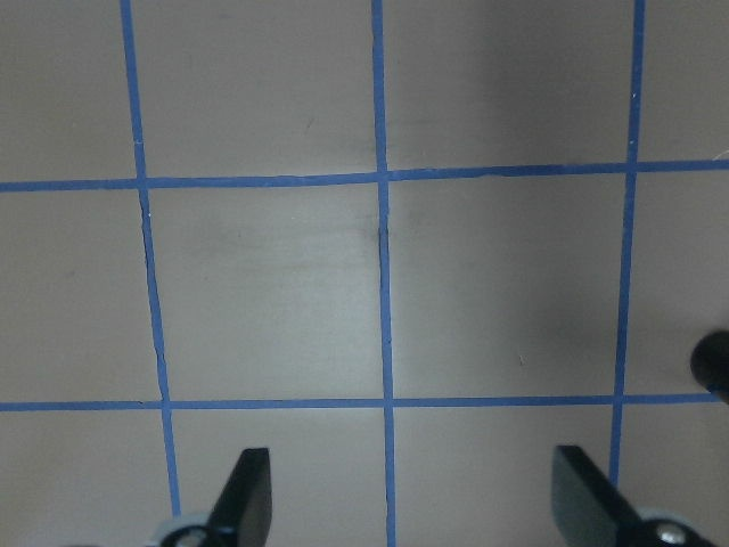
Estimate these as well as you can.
real distance pixel [190, 331] to pixel [371, 529]: 29.8 cm
pixel [158, 530] distance from lens: 59.7 cm
pixel [166, 259] observed depth: 54.4 cm
pixel [136, 431] distance to camera: 58.0 cm
pixel [466, 242] z distance from camera: 52.9 cm
